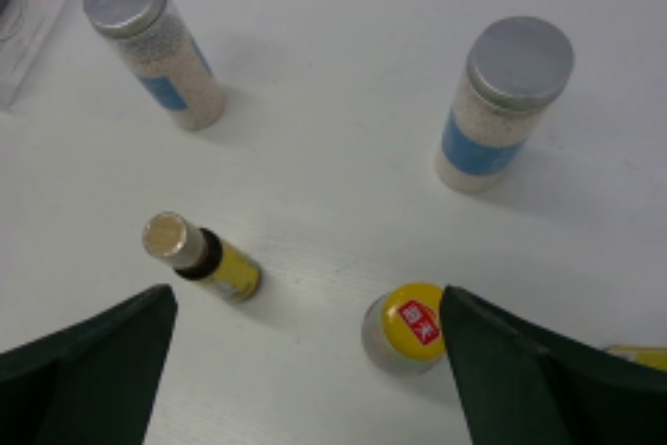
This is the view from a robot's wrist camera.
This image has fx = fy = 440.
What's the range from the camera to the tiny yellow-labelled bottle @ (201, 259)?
Roughly 27.9 cm from the viewpoint.

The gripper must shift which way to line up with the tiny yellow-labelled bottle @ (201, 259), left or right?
Going by the photo, left.

